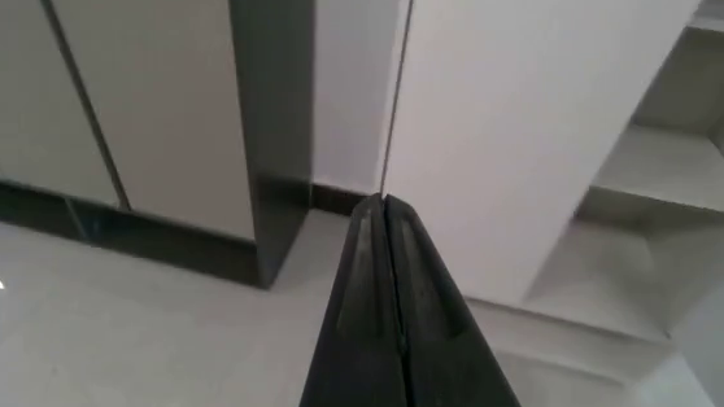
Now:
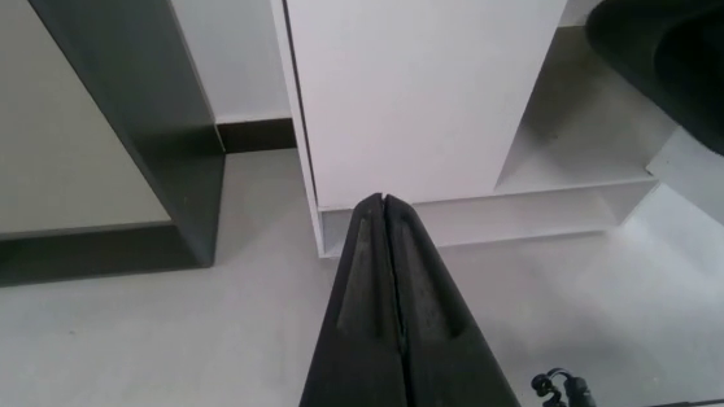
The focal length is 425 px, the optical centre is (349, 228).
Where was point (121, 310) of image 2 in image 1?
[188, 298]
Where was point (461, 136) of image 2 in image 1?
[498, 248]
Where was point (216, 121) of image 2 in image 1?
[313, 180]
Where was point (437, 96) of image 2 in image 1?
[485, 210]
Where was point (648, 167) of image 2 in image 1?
[669, 331]
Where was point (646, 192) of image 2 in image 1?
[663, 357]
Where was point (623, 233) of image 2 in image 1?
[636, 392]
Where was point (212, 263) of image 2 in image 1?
[270, 288]
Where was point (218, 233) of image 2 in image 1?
[283, 266]
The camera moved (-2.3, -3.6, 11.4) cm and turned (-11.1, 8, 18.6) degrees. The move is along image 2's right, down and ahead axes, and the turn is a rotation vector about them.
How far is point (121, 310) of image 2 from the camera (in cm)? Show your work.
In image 1: (188, 298)
Lens distortion: small
Without the rotation = (188, 298) rotated by (11.1, -8, -18.6) degrees = (141, 277)
Shift in y = 277 - 310 = -33 px
Pixels from centre = 277 - 228 = 49 px
Depth = (focal length · move down - pixels from centre · move ahead) / shift = (425 · (-3.6) - 49 · 11.4) / (-33) = (-1530 - 558.6) / (-33) = -2088.6 / (-33) = 63.3 cm
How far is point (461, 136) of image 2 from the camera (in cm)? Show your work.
In image 1: (498, 248)
Lens distortion: small
Without the rotation = (498, 248) rotated by (11.1, -8, -18.6) degrees = (423, 129)
Shift in x = 423 - 461 = -38 px
Pixels from centre = 423 - 349 = 74 px
Depth = (focal length · move right - pixels from centre · move ahead) / shift = (425 · (-2.3) - 74 · 11.4) / (-38) = (-977.5 - 843.6) / (-38) = -1821.1 / (-38) = 47.9 cm
